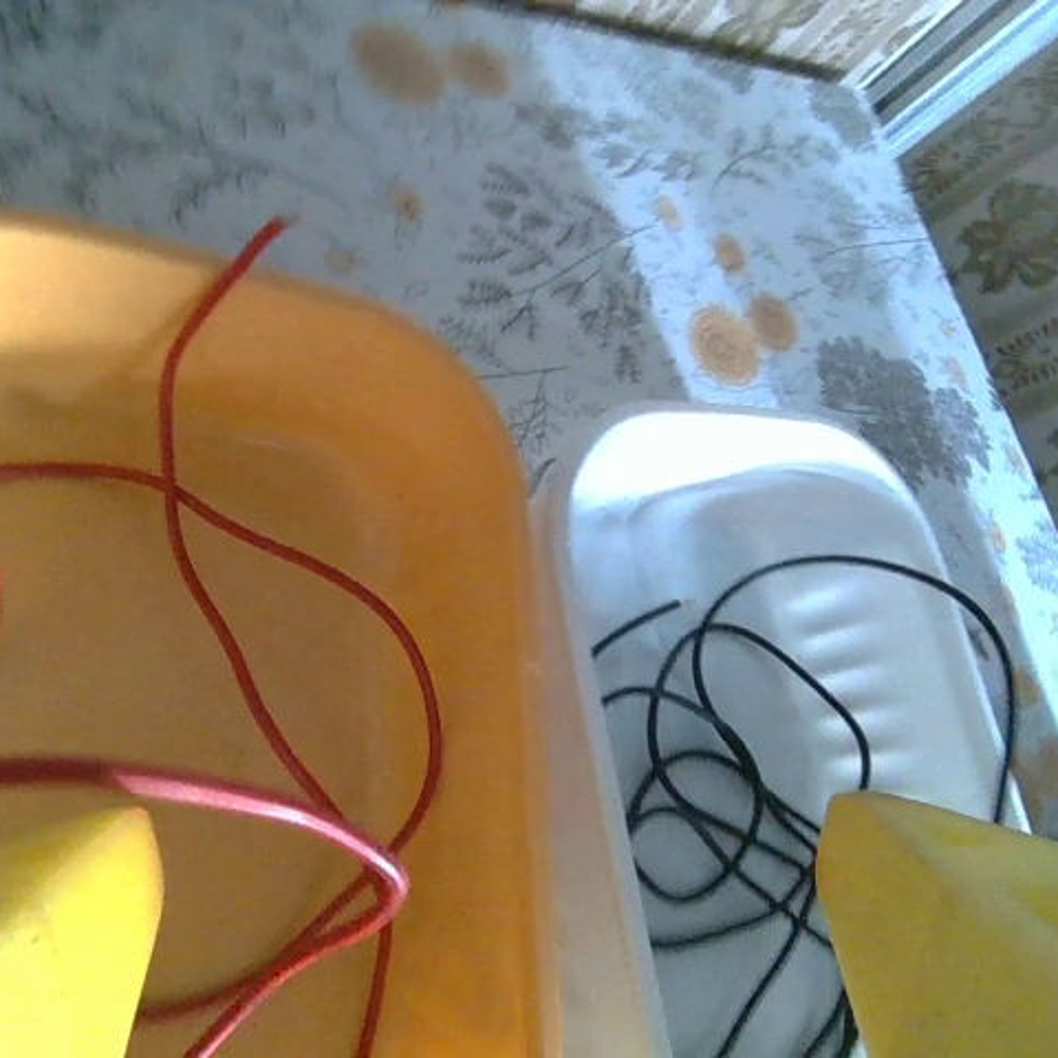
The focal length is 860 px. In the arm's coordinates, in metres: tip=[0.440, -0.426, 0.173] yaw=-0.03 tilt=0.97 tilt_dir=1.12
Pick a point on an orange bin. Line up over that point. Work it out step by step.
Orange bin: at (27, 355)
Going straight down, the gripper lands at: (190, 874)
Gap right in the image ≈ -0.059 m
Gap up in the image ≈ 0.118 m
Image right, in the arm's axes = (cos(yaw), sin(yaw)) = (cos(-0.03), sin(-0.03)) = (1.000, -0.030)
Image up, in the arm's axes = (-sin(yaw), cos(yaw)) = (0.030, 1.000)
Move = gap right · image right + gap up · image up = -0.059 · (1.000, -0.030) + 0.118 · (0.030, 1.000) = (-0.055, 0.120) m
Goal = tip + move = (0.440, -0.426) + (-0.055, 0.120) = (0.385, -0.306) m
Length of the move = √((-0.055)² + 0.120²) = 0.132 m
Lined up before the move (within 0.02 m)? 0.132 ≥ 0.02, so no
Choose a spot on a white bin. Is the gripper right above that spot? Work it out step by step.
White bin: at (708, 472)
Going straight down, the gripper lands at: (190, 874)
Gap right in the image ≈ 0.159 m
Gap up in the image ≈ 0.133 m
Image right, in the arm's axes = (cos(yaw), sin(yaw)) = (cos(-0.03), sin(-0.03)) = (1.000, -0.030)
Image up, in the arm's axes = (-sin(yaw), cos(yaw)) = (0.030, 1.000)
Move = gap right · image right + gap up · image up = 0.159 · (1.000, -0.030) + 0.133 · (0.030, 1.000) = (0.163, 0.128) m
Goal = tip + move = (0.440, -0.426) + (0.163, 0.128) = (0.603, -0.298) m
Length of the move = √(0.163² + 0.128²) = 0.207 m
Lined up (within 0.02 m)? 0.207 ≥ 0.02, so no
